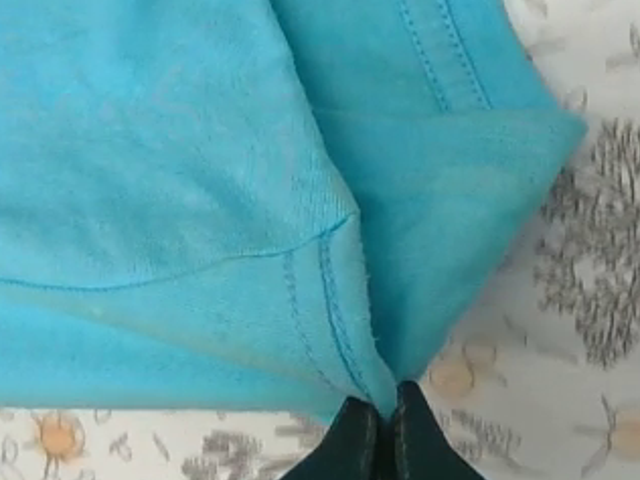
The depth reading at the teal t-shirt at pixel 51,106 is 8.7 inches.
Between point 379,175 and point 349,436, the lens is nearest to point 349,436.
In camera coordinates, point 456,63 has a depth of 7.0 inches.
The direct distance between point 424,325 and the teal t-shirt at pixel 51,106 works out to 4.7 inches.
